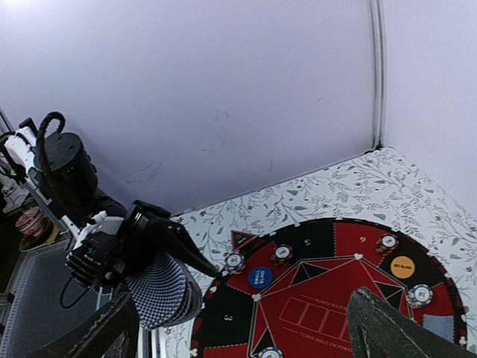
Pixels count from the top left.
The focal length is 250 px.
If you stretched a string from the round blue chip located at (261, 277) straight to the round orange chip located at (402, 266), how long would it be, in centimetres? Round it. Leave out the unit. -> 27
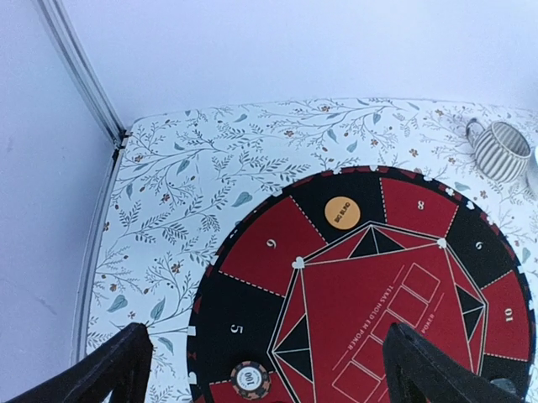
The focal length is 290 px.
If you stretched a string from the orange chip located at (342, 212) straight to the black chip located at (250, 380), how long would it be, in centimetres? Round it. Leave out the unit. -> 24
